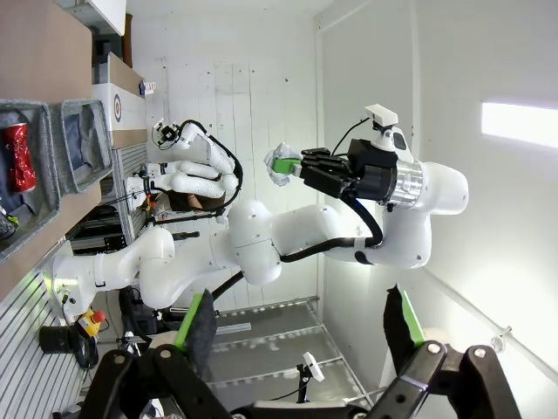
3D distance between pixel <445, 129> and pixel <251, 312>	3.29 metres
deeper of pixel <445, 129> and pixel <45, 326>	Pixel <445, 129>
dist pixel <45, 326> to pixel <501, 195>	2.20 metres
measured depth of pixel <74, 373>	0.77 metres
